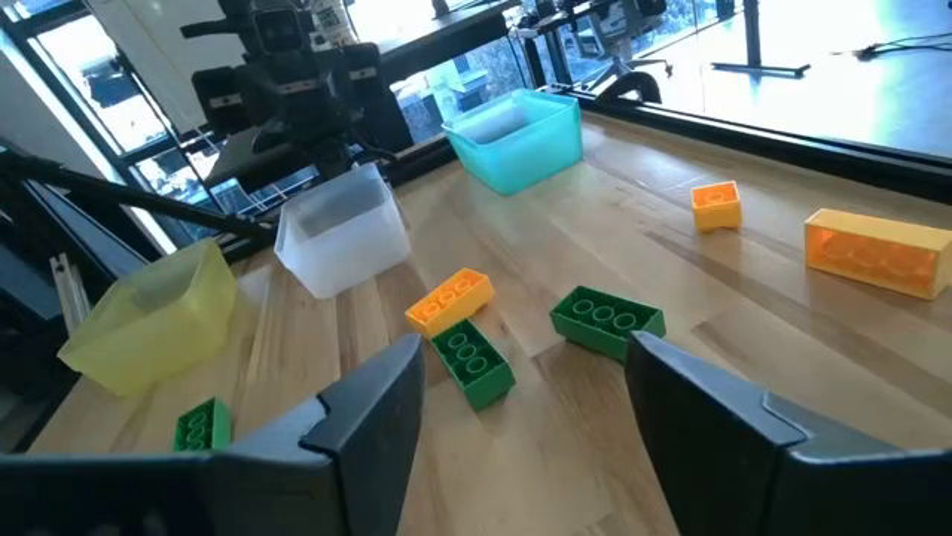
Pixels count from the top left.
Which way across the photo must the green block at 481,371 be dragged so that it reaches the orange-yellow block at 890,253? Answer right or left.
right
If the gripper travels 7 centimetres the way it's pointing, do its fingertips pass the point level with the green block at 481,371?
no
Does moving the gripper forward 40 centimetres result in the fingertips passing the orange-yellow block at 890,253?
yes
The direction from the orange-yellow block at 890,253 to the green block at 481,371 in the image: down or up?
down
